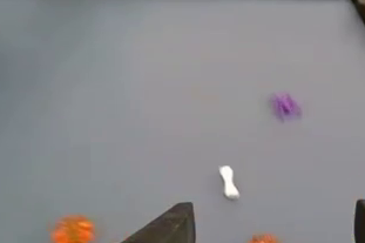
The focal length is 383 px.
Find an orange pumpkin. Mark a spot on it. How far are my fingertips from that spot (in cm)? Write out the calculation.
Where the fingertips would meet: at (274, 224), depth ~ 10.9 cm
Orange pumpkin: at (72, 232), depth ~ 24.6 cm
Forward = object depth - fingertip depth = 24.6 - 10.9 = 13.7 cm
Right of the fingertips ~ -11.7 cm
Down from the fingertips ~ 2.8 cm
Total distance = sqrt(forward**2 + right**2 + down**2) = sqrt(13.7**2 + (-11.7)**2 + 2.8**2) = 18.2 cm
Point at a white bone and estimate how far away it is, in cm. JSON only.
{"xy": [229, 182], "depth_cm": 29.2}
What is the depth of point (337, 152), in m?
0.334
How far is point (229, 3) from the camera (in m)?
0.481
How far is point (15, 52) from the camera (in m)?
0.366
